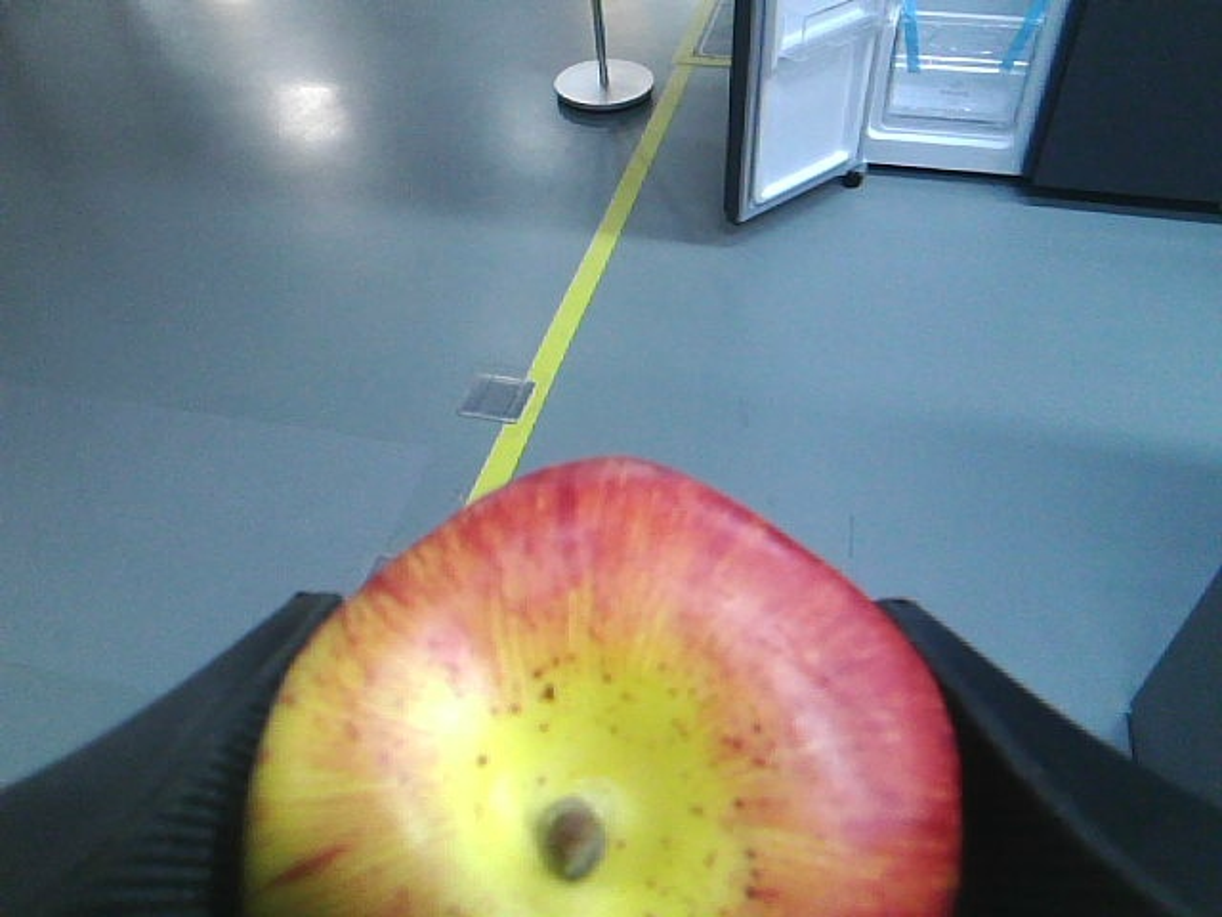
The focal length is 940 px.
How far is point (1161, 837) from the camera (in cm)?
7.1
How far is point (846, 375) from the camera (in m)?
1.751
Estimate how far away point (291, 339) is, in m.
1.923
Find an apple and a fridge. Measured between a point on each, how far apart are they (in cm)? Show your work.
Apple: pixel (608, 702), depth ≈ 8.9 cm
Fridge: pixel (842, 85), depth ≈ 200.6 cm
Offset in the image plane ≈ 90.5 cm
Depth offset = 200.6 - 8.9 = 191.7 cm
Total distance = √(offset in the image plane² + depth offset²) = √(90.5² + 191.7²) = 212.0 cm
